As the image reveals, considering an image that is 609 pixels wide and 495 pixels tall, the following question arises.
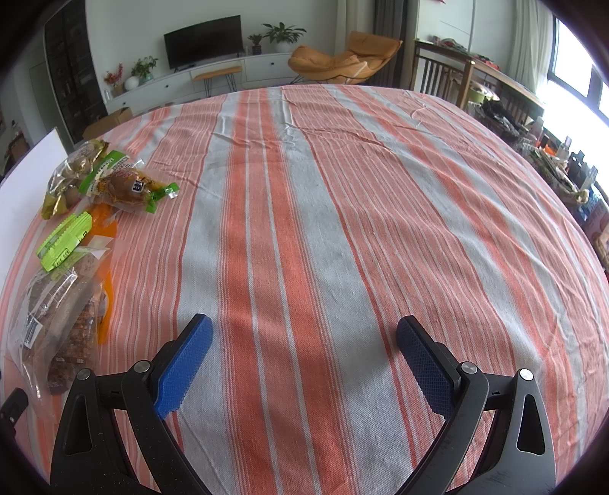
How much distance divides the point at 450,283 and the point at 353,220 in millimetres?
79

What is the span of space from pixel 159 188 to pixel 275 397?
18.1 centimetres

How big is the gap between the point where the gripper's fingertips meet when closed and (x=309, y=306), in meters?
0.011

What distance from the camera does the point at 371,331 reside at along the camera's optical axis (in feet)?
0.370

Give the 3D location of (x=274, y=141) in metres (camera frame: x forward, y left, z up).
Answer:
(0.230, 0.029, 0.120)

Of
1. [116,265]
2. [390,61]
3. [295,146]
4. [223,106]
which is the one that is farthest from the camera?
[390,61]

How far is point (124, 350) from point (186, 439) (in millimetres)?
65

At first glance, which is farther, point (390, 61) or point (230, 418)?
point (390, 61)

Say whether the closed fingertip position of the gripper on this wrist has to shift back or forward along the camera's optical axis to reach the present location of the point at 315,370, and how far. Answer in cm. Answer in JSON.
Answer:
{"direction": "back", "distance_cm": 2.7}

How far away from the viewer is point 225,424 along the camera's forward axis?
0.085m

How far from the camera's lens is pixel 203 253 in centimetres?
14.4

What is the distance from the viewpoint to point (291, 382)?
9.9 centimetres

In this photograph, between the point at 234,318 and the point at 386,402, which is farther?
the point at 234,318

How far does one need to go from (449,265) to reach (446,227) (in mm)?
36

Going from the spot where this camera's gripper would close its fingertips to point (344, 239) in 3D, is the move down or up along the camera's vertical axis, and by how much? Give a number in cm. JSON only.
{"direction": "up", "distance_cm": 4.5}

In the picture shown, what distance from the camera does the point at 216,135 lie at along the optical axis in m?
0.250

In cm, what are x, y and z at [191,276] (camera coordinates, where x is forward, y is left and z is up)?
(13.4, 6.8, -1.4)

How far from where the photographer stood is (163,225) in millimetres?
161

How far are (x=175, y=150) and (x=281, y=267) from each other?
0.219 meters

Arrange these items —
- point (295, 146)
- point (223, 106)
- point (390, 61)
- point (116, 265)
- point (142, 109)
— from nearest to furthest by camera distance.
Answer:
point (116, 265) < point (295, 146) < point (223, 106) < point (390, 61) < point (142, 109)

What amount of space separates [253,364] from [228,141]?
0.232 meters

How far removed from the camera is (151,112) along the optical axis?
356 millimetres

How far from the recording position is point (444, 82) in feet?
4.074

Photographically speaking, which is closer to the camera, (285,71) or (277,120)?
(277,120)

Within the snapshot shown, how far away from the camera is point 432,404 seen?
6.3 centimetres

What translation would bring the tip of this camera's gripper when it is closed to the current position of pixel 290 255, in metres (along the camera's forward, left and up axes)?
(0.013, 0.008, 0.035)

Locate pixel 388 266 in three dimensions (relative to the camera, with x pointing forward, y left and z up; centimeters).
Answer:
(13.6, -5.3, -0.8)
